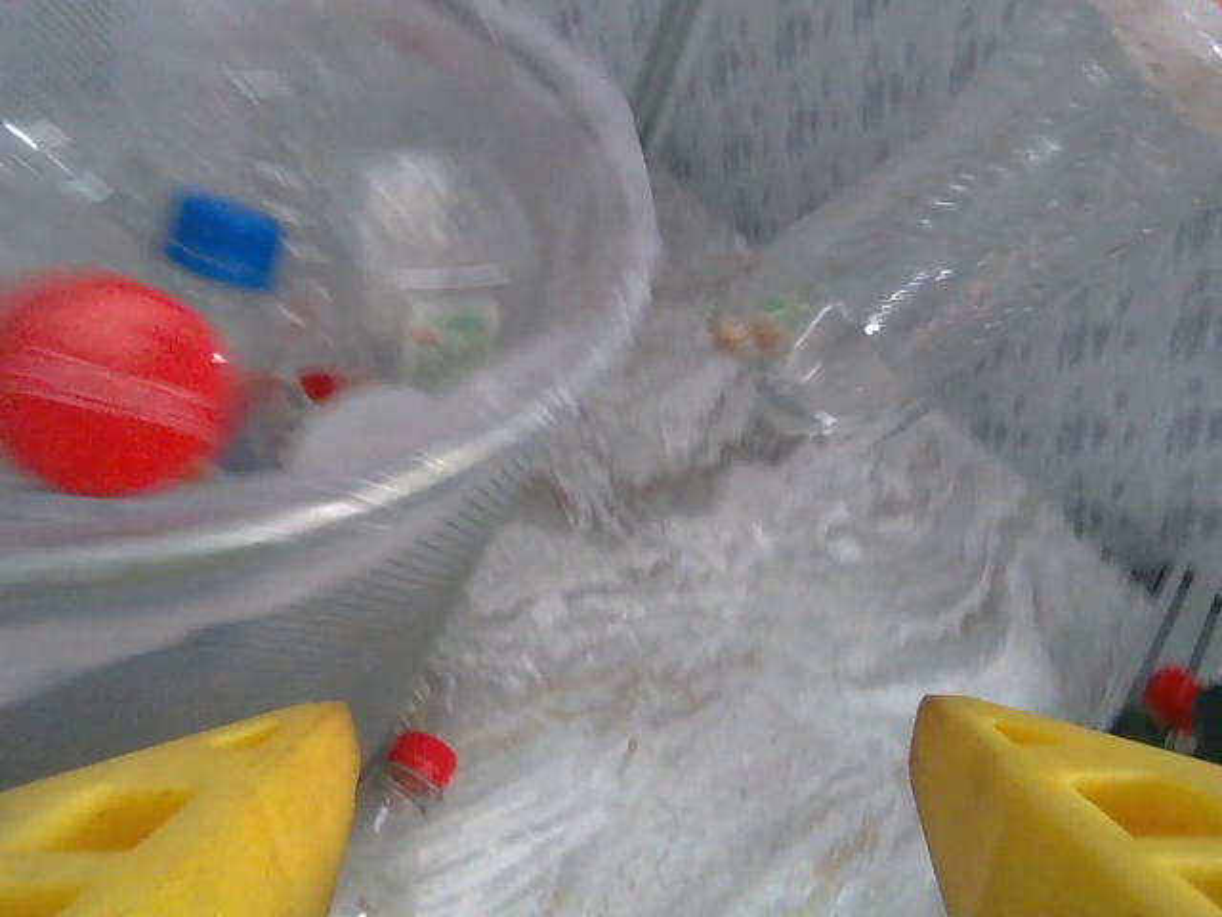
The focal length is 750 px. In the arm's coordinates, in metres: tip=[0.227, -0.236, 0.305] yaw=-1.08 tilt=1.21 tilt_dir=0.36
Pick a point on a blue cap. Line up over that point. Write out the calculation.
Blue cap: at (222, 239)
Going straight down, the gripper lands: below the picture
Gap right in the picture ≈ -0.104 m
Gap up in the picture ≈ 0.152 m
Picture right, in the arm's axes = (cos(yaw), sin(yaw)) = (cos(-1.08), sin(-1.08)) = (0.471, -0.882)
Picture up, in the arm's axes = (-sin(yaw), cos(yaw)) = (0.882, 0.471)
Move = gap right × picture right + gap up × picture up = -0.104 × (0.471, -0.882) + 0.152 × (0.882, 0.471) = (0.085, 0.163) m
Target = tip + move = (0.227, -0.236) + (0.085, 0.163) = (0.312, -0.073) m
Distance to move = √(0.085² + 0.163²) = 0.184 m
Lined up to begin with (within 0.02 m)? 0.184 ≥ 0.02, so no
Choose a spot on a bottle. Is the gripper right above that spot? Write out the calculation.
Bottle: at (401, 791)
Going straight down, the gripper lands: below the picture
Gap right in the picture ≈ -0.015 m
Gap up in the picture ≈ 0.084 m
Picture right, in the arm's axes = (cos(yaw), sin(yaw)) = (cos(-1.08), sin(-1.08)) = (0.471, -0.882)
Picture up, in the arm's axes = (-sin(yaw), cos(yaw)) = (0.882, 0.471)
Move = gap right × picture right + gap up × picture up = -0.015 × (0.471, -0.882) + 0.084 × (0.882, 0.471) = (0.067, 0.053) m
Target = tip + move = (0.227, -0.236) + (0.067, 0.053) = (0.294, -0.183) m
Distance to move = √(0.067² + 0.053²) = 0.085 m
Lined up (within 0.02 m)? 0.085 ≥ 0.02, so no
